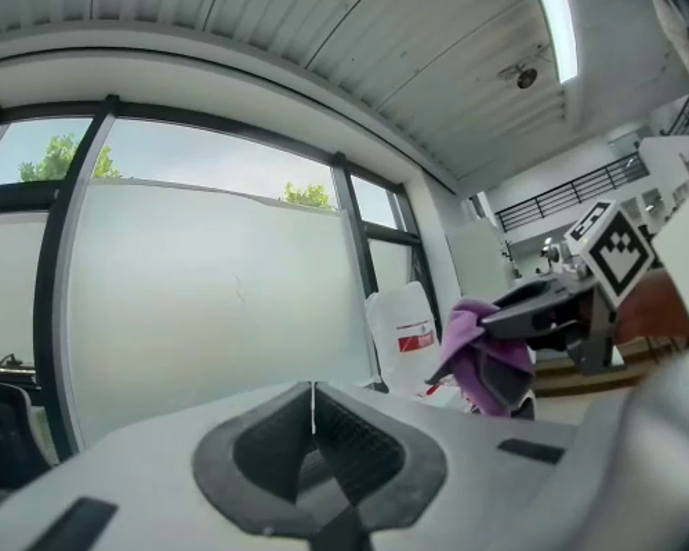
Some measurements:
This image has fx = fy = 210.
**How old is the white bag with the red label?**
I can't tell its age from the photo.

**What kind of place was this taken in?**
Indoors, by large frosted windows

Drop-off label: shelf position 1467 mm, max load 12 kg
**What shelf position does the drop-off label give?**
The label gives a shelf position of 1467 mm.

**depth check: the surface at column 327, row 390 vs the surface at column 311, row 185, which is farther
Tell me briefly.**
That's the surface at column 311, row 185.

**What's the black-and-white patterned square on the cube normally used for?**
Visual tracking or pose estimation

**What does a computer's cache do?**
Keeps frequently used data quick to access

